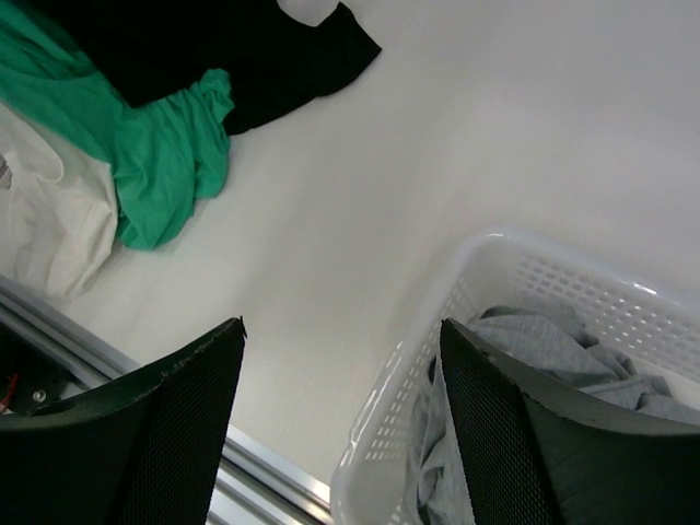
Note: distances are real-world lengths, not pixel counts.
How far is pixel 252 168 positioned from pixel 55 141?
0.210m

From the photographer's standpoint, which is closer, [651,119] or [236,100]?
[651,119]

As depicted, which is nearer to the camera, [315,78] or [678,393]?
[678,393]

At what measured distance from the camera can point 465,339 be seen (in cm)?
12.2

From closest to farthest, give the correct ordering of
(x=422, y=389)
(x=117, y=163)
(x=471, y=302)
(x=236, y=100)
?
(x=422, y=389) < (x=471, y=302) < (x=117, y=163) < (x=236, y=100)

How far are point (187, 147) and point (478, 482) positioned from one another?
1.622ft

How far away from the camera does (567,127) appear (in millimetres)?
454

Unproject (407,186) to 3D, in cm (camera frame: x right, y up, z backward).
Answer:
(6.4, 8.9, -47.7)

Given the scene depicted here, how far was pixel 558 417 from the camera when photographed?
0.070m

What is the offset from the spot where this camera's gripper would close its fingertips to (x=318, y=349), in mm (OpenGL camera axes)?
(-29, -67, -301)

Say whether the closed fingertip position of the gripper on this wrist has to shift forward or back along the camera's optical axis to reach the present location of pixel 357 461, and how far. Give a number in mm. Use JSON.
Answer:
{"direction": "forward", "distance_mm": 161}

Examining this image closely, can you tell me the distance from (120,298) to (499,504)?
53.1 cm

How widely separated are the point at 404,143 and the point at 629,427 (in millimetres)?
460

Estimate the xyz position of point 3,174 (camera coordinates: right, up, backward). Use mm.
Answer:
(-492, 130, -602)

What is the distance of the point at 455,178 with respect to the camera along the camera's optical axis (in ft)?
1.531

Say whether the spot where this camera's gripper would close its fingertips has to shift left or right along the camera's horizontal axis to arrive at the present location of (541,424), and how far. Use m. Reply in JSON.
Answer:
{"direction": "right", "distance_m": 0.036}

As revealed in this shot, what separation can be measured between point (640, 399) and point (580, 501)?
10.99 inches

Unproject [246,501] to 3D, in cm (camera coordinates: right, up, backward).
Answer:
(-10.3, -23.4, -42.2)

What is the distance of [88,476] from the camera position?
6.2 centimetres

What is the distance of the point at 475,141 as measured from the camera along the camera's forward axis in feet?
1.552

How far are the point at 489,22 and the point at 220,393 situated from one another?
54.8 centimetres

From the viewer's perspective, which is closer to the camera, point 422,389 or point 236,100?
point 422,389

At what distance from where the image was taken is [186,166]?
0.502 metres

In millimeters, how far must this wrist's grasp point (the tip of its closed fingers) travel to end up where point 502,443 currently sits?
71

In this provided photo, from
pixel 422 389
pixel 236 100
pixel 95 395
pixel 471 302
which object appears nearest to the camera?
pixel 95 395

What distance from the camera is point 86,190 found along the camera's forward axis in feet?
1.607

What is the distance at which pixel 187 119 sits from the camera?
1.678ft
